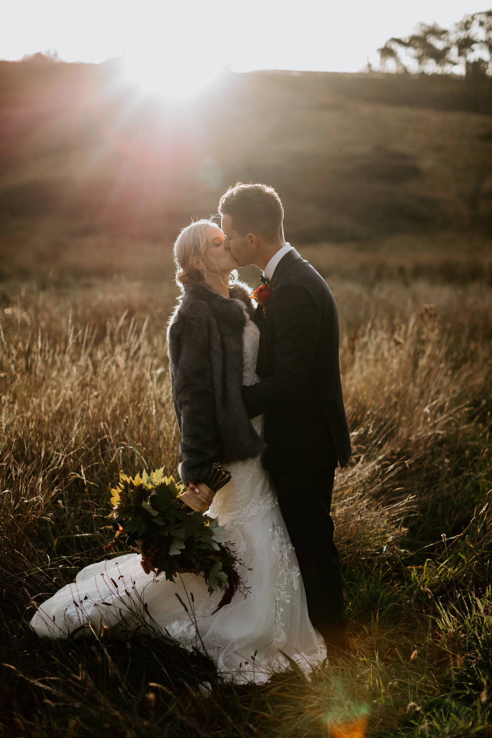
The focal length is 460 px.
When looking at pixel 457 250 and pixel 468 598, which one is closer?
pixel 468 598

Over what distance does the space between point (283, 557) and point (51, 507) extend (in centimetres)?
173

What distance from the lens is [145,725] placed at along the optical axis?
153cm

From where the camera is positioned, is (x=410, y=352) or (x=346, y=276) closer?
(x=410, y=352)

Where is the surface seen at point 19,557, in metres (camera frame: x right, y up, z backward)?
(-1.36, -1.13, -2.77)

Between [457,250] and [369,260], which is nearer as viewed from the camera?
[369,260]

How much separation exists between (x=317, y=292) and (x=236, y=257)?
48 cm

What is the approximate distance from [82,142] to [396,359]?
34490 mm

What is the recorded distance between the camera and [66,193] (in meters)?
30.4

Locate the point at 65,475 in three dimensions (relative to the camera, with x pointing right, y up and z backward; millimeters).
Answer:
(-1369, -803, -3484)

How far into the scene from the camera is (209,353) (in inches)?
89.5

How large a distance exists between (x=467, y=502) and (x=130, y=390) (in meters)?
3.00

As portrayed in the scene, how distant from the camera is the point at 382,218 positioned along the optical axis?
33750 mm

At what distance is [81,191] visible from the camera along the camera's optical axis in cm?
3077

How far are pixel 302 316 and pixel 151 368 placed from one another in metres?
3.01

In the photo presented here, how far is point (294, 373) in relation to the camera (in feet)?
7.22

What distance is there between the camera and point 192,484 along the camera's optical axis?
2.19m

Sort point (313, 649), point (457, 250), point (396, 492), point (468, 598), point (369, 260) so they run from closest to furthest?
point (313, 649) < point (468, 598) < point (396, 492) < point (369, 260) < point (457, 250)

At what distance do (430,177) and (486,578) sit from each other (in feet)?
137

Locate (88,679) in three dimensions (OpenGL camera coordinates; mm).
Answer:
(-581, -1142, -1694)

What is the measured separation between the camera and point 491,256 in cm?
2123

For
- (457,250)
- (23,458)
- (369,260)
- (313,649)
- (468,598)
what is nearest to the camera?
(313,649)

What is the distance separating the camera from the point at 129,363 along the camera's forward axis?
4.24 m
